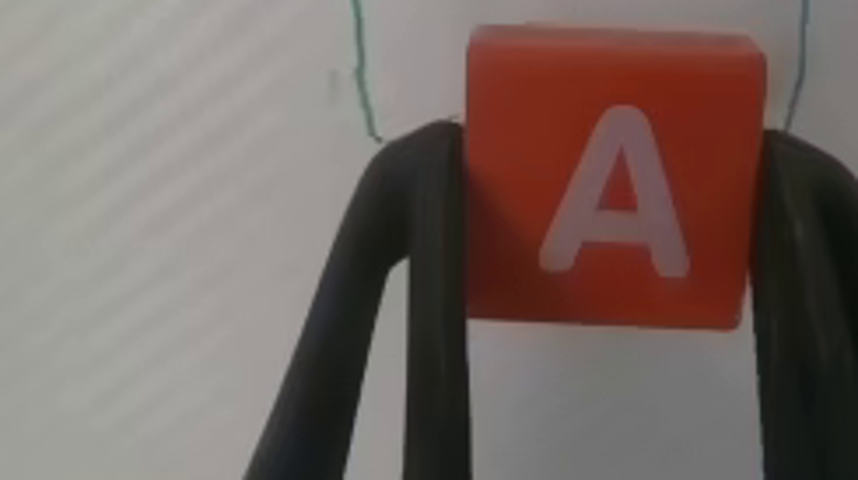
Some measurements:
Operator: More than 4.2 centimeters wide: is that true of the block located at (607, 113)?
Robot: nope
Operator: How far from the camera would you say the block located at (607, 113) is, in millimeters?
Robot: 115 millimeters
